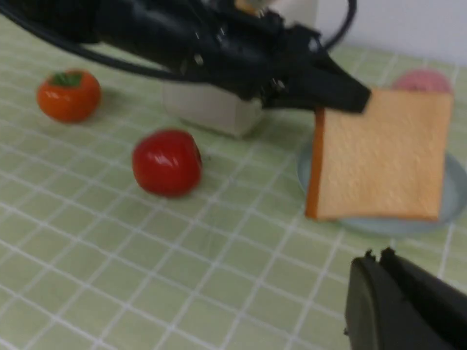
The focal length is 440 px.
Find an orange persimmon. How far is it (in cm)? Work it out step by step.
Pixel: (69, 94)
Edges: (49, 116), (91, 74)
Size in pixels = sqrt((91 - 49)^2 + (116 - 74)^2) = 59 px
Real size: about 8.5 cm
Distance = focal length * real size / size in pixels = 440 * 8.5 / 59 = 63.4 cm
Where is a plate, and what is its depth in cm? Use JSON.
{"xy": [395, 227], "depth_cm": 44.8}
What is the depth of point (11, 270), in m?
0.439
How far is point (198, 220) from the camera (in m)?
0.480
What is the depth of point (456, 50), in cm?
71.3
